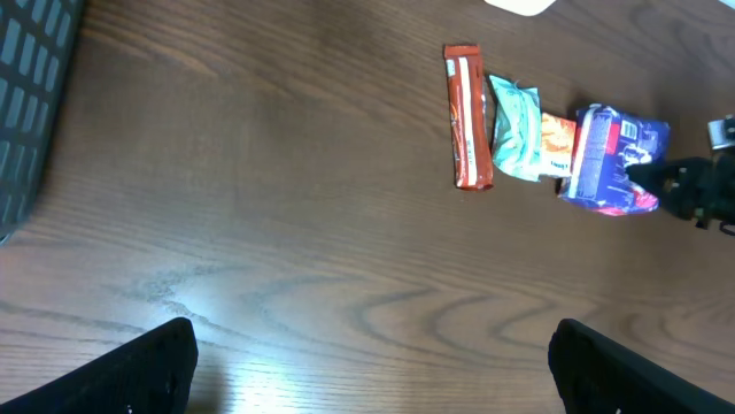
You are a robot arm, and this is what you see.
Operator: To reach the pale green packet at column 517, row 143, does the barcode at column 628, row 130 need to go left or right, judging by the image?
Robot: left
Operator: For grasp planning: is the width of the orange snack packet at column 473, row 161 more than 4 inches?
Robot: no
Operator: Check this for me: is the pale green packet at column 517, row 143 narrower than 3 inches?
Robot: yes
Operator: Horizontally in the image, is the barcode on the left or the right of the orange snack packet at column 473, row 161?
Robot: right
